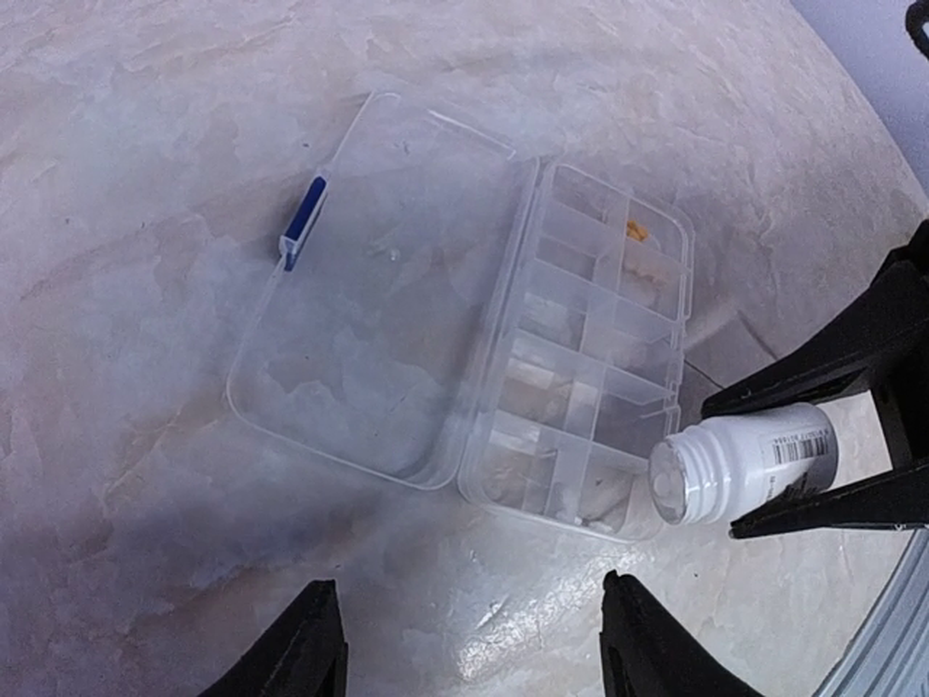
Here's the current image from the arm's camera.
finger-to-white bottle gap (inches): 3
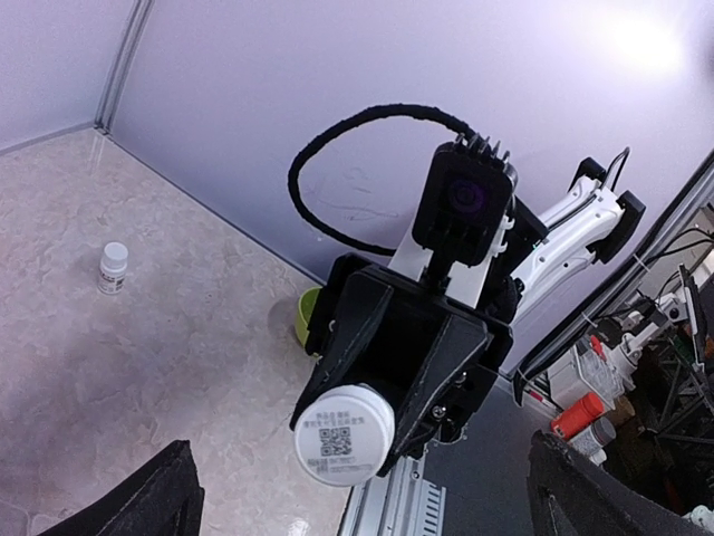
finger-to-small white bottle seen at (x=113, y=265) gap (inches): 16
